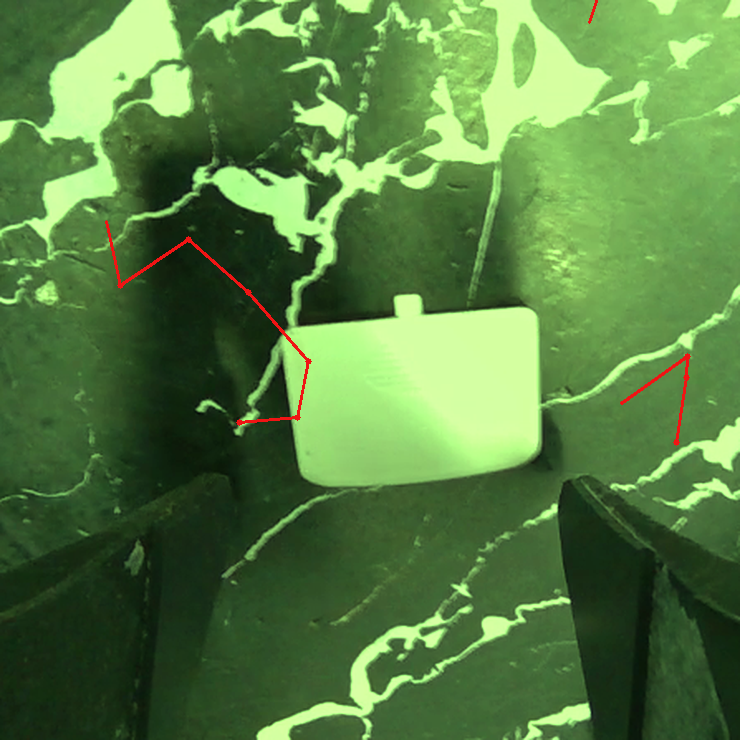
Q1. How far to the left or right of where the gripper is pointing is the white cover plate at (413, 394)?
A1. right 0.005 m

